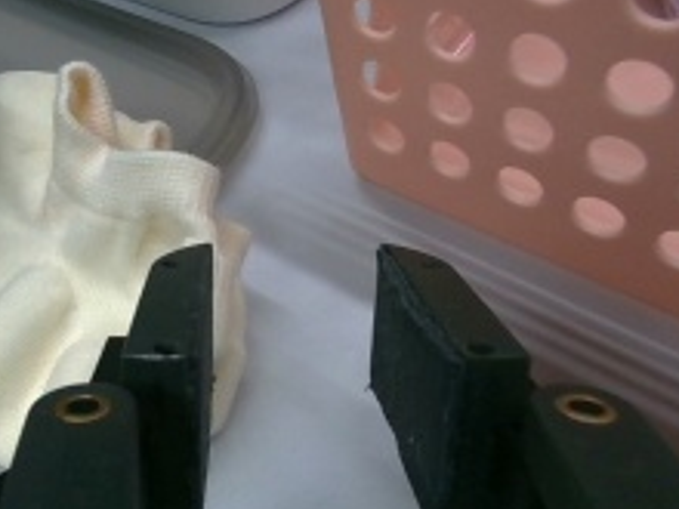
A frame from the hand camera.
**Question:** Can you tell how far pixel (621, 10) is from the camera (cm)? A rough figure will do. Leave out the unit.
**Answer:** 10

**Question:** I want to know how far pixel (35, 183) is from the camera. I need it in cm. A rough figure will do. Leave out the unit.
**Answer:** 15

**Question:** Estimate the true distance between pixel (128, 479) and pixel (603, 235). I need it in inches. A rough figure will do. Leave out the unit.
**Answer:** 4

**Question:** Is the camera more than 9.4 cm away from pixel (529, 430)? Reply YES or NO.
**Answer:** NO

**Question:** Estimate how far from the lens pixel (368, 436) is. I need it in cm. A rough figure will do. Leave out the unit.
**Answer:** 13

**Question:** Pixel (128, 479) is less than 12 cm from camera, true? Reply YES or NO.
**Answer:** YES

